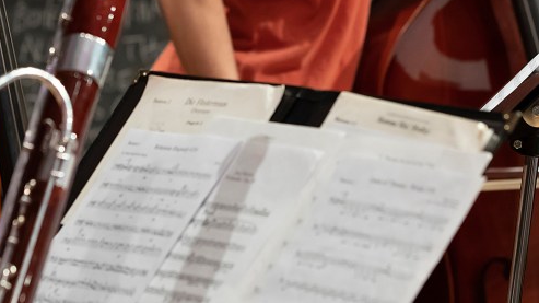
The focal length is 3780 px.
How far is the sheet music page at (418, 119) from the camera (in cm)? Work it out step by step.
Endpoints: (330, 108), (493, 136)
True size ≈ 16.6 cm
Size in the image = √((493 - 330)² + (136 - 108)²) = 165 px
Depth = focal length · true size / size in the image = 3780 · 16.6 / 165 = 380.3 cm
